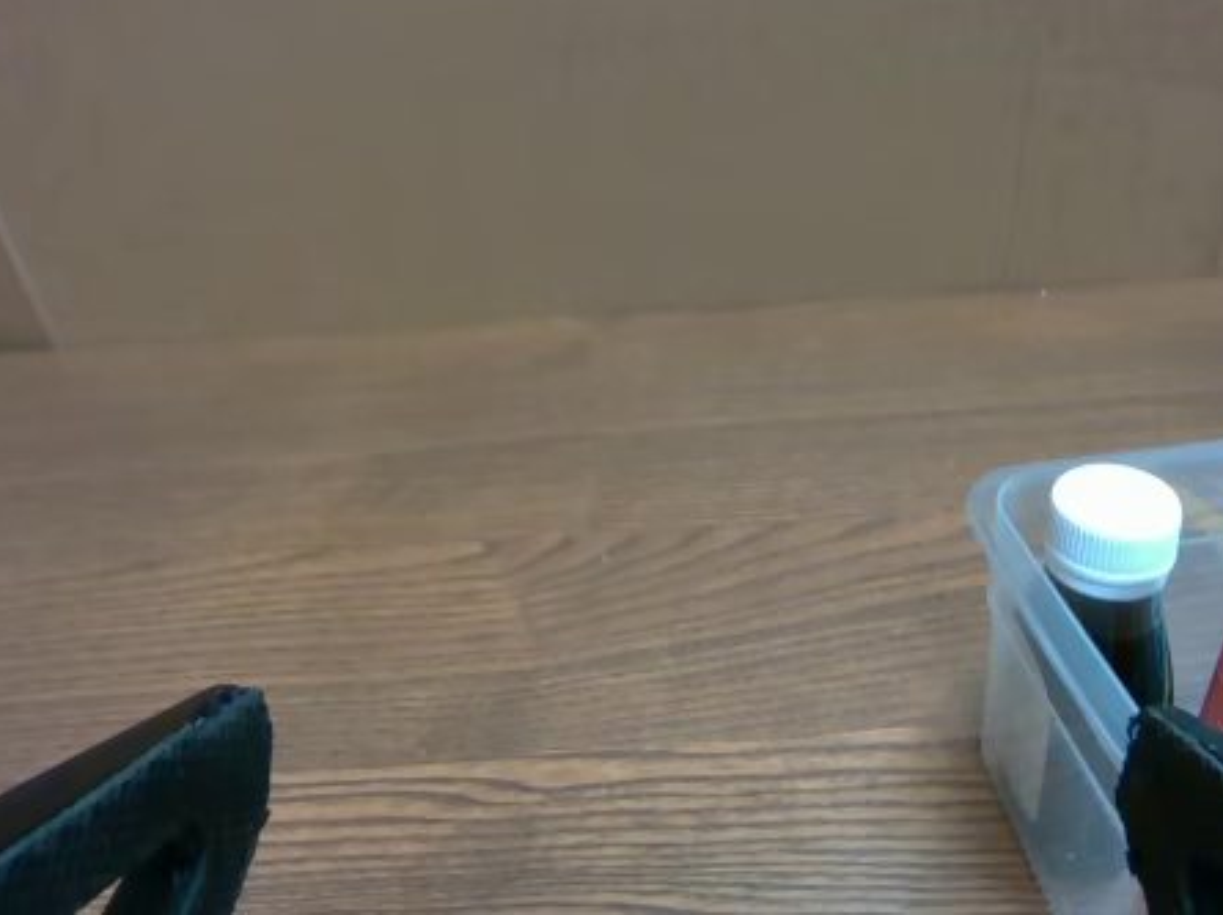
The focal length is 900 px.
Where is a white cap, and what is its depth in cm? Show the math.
Pixel: (1114, 504)
Opposite edges: (1106, 596), (1120, 465)
Span in pixels = sqrt((1120 - 1106)^2 + (596 - 465)^2) = 132 px
Real span ≈ 3.3 cm
Distance = focal length * real span / span in pixels = 900 * 3.3 / 132 = 22.5 cm
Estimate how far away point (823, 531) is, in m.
0.393
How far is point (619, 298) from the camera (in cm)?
60.6
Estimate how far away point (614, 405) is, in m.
0.503
